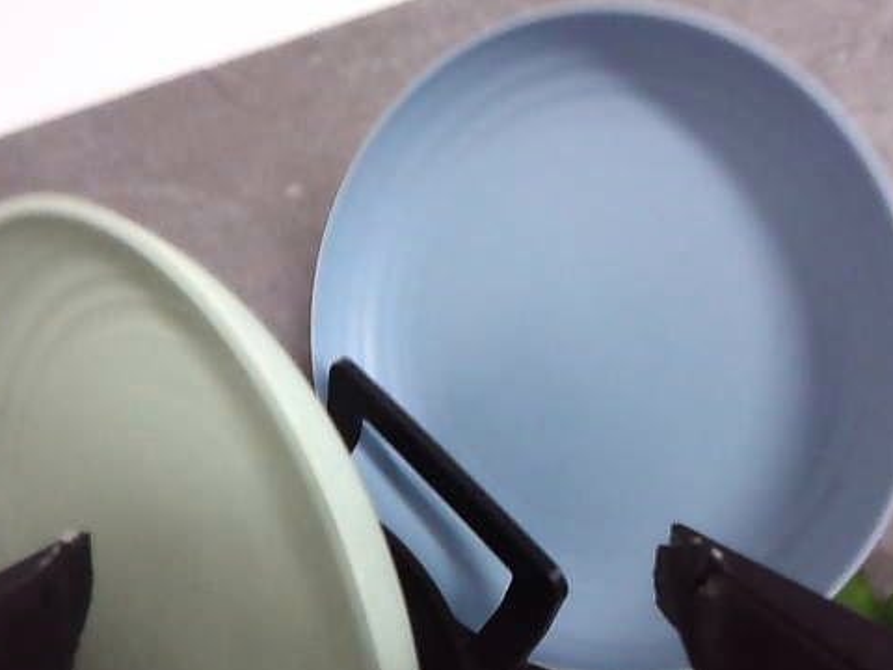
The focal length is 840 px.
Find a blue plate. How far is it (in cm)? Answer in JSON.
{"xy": [620, 259], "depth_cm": 26.9}
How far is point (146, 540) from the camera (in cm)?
19.9
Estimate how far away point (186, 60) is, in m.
0.54
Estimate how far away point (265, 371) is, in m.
0.15
